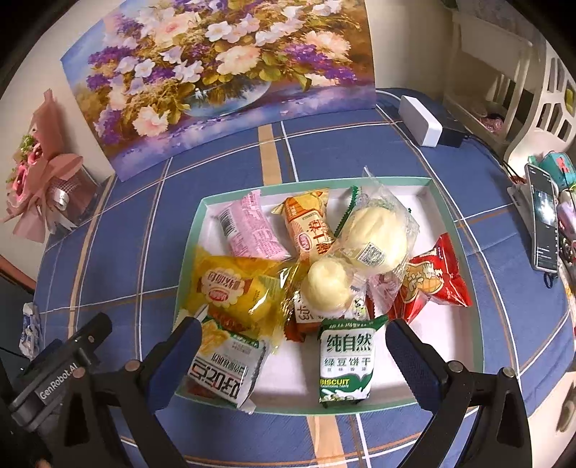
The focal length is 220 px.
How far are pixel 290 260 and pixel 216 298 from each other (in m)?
0.074

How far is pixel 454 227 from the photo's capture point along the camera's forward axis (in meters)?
0.186

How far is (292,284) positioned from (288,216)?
0.229 feet

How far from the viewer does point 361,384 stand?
14.0 cm

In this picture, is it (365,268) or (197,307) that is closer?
(365,268)

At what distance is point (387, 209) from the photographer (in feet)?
0.500

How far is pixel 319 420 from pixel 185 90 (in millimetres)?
506

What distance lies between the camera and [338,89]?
0.318m

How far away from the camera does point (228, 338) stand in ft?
0.488

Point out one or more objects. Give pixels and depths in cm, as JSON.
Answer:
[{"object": "pink wrapped bar", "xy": [250, 227], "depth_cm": 21.2}, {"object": "red crinkled packet", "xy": [437, 277], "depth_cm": 14.9}, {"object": "orange wrapped bar", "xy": [310, 225], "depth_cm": 19.6}, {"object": "yellow plastic cake packet", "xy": [230, 288], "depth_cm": 17.1}]

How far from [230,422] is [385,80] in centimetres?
68.8

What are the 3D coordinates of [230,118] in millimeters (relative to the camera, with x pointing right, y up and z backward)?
(-113, 250, -345)

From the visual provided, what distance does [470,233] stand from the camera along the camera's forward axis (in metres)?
0.209

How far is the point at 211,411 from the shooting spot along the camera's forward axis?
0.172 meters

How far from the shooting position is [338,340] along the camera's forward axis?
0.477 ft

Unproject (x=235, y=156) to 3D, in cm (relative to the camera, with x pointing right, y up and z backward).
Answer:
(-9.3, 16.2, -33.4)

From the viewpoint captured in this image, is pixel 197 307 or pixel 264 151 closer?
pixel 197 307

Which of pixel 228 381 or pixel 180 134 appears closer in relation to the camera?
pixel 228 381
